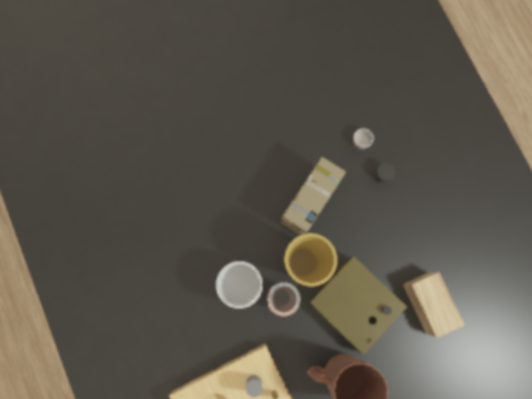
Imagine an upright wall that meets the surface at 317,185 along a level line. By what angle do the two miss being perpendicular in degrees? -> approx. 0°
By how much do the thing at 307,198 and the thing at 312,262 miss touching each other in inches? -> approx. 0.4 inches
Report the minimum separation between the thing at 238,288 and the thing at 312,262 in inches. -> approx. 1.7 inches
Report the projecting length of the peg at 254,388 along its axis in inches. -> approx. 1.3 inches
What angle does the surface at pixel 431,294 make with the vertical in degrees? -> approx. 90°
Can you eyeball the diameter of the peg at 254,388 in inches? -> approx. 1.0 inches
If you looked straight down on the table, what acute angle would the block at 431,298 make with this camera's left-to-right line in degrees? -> approx. 66°
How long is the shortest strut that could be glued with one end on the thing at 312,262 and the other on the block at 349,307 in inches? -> approx. 0.8 inches
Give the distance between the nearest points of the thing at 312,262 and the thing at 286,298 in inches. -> approx. 0.5 inches
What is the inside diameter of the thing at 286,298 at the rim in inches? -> approx. 1.6 inches
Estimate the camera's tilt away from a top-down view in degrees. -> approx. 12°
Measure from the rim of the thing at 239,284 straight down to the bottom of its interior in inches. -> approx. 2.0 inches
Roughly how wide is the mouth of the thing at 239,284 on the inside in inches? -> approx. 2.5 inches
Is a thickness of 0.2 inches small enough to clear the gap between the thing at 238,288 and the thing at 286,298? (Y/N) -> Y
